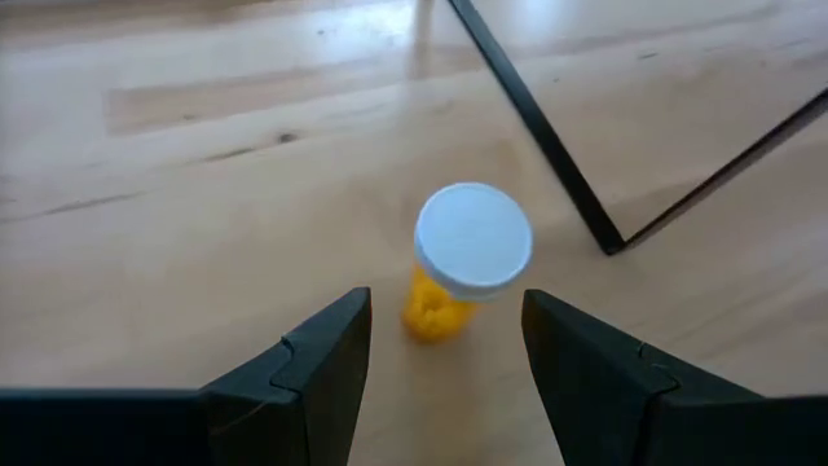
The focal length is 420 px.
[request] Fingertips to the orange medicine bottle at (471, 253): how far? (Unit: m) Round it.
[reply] 0.03
